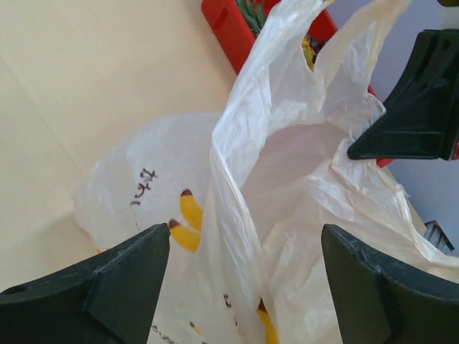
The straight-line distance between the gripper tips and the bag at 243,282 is 27 mm.
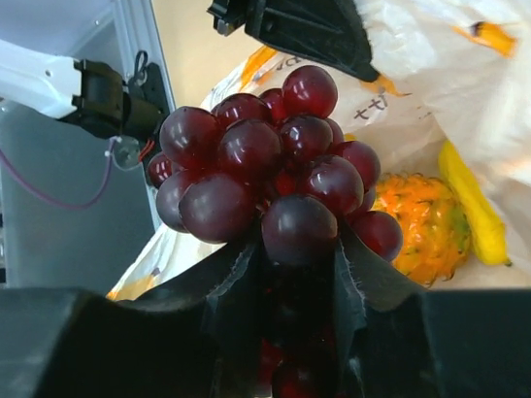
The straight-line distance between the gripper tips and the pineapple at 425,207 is 184 mm.
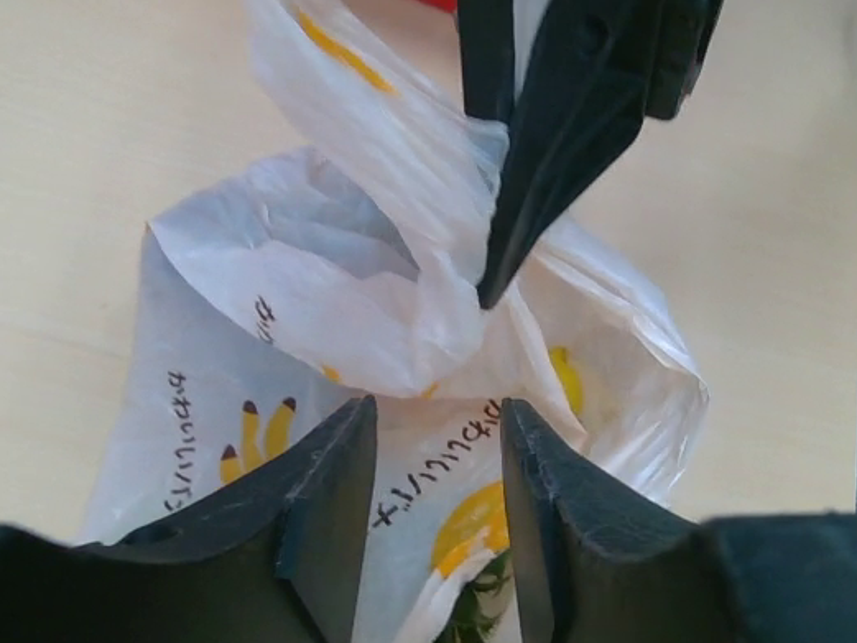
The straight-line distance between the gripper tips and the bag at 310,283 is 108 mm.
